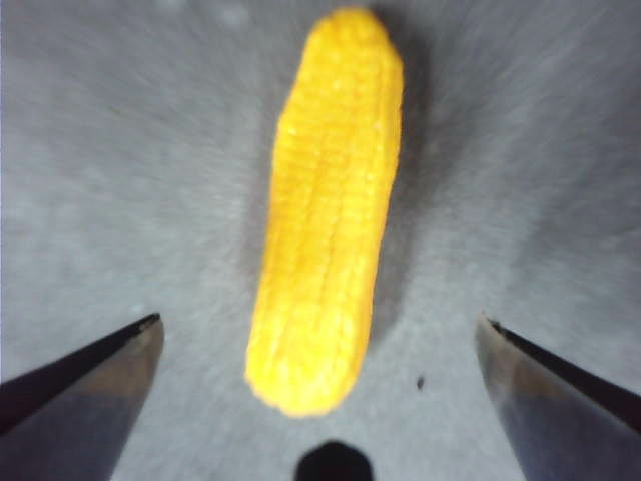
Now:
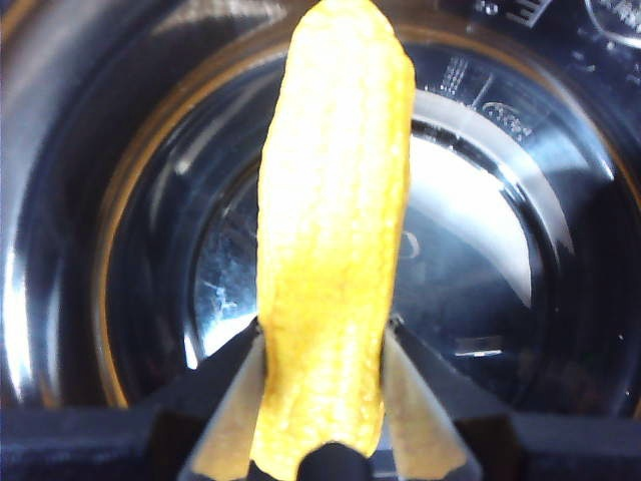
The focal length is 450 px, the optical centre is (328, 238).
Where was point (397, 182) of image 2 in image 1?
moved
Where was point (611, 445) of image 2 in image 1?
on the gripper
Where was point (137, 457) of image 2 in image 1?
on the gripper
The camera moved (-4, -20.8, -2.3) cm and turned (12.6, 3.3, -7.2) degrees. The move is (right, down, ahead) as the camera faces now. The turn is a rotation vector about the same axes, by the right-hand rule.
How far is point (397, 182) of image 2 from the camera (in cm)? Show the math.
Match in image 1: it moved, so can't triangulate
Depth by eye ≈ 11.4 cm
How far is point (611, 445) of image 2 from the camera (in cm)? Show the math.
Match in image 1: it moves with the camera, so can't triangulate
Depth by eye ≈ 6.4 cm
